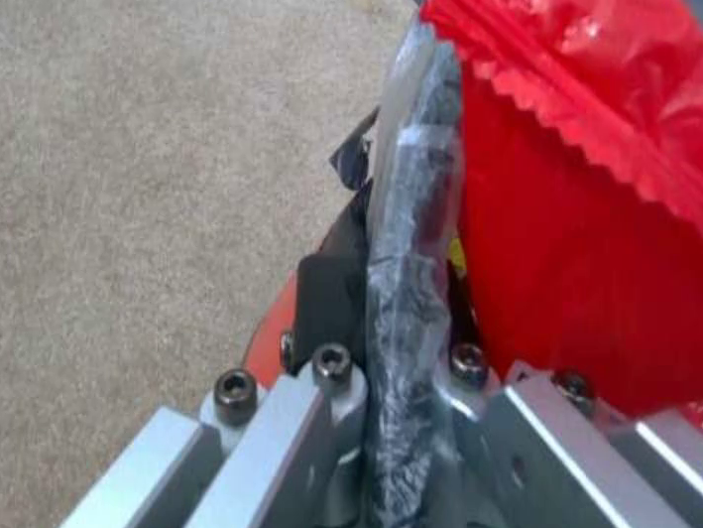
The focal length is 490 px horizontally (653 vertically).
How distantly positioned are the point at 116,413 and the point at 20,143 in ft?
0.691

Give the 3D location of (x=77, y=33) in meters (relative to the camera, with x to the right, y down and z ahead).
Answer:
(-0.282, -0.179, 0.478)

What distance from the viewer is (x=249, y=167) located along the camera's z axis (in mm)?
485

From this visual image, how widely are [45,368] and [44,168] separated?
142mm

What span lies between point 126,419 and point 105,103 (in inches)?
9.30

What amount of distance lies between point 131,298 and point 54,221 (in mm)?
85

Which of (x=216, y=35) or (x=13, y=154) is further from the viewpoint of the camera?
(x=216, y=35)

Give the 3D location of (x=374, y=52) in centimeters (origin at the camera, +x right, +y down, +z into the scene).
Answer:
(2.8, -20.3, 61.5)

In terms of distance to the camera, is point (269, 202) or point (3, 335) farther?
point (269, 202)

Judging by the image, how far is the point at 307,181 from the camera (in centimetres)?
50.3

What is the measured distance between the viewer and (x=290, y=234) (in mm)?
474

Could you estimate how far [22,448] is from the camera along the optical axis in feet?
1.111

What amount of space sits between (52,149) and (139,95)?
0.300 ft

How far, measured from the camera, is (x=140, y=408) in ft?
1.227

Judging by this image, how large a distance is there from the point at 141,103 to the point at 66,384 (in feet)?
0.720

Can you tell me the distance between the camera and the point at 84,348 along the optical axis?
0.375 metres

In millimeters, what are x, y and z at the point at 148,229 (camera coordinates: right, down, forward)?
(-183, -23, 426)

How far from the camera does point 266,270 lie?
450mm

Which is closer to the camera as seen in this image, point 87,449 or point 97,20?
point 87,449

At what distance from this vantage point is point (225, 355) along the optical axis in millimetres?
411

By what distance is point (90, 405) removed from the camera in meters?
0.362
